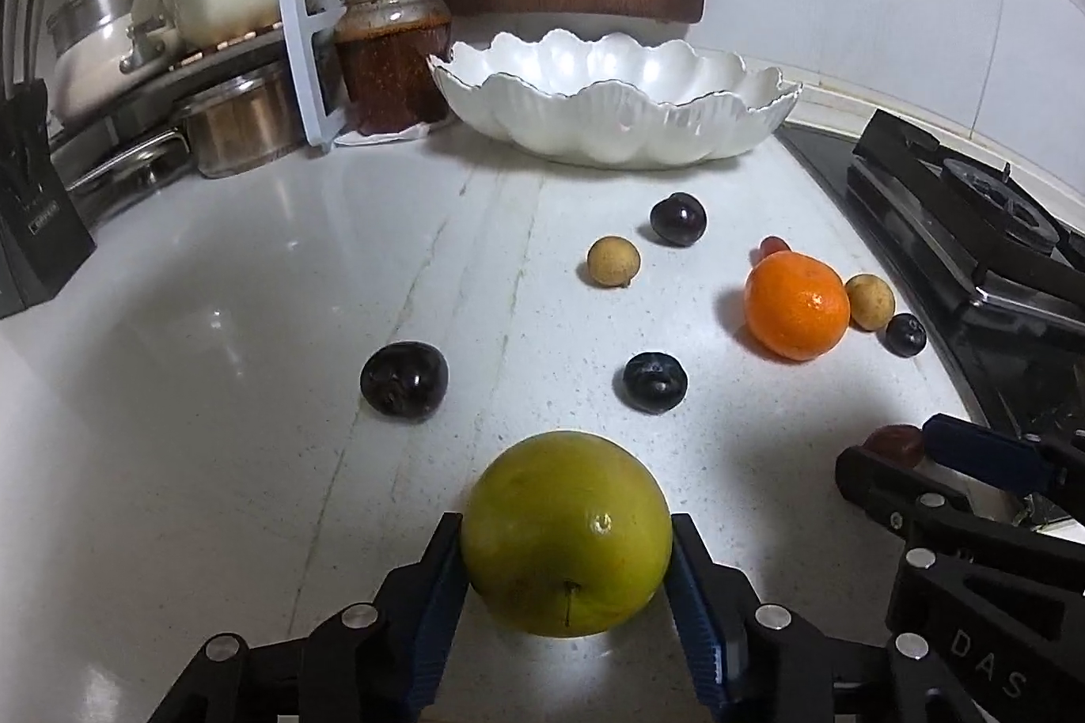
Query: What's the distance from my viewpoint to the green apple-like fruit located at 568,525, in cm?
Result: 9.1 centimetres
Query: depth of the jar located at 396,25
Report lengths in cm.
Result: 28.0 centimetres
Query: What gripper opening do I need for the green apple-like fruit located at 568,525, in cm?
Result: 4.5 centimetres
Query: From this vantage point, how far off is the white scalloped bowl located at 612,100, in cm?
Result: 22.2 centimetres
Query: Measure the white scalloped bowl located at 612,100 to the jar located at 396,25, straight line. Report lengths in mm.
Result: 214 millimetres
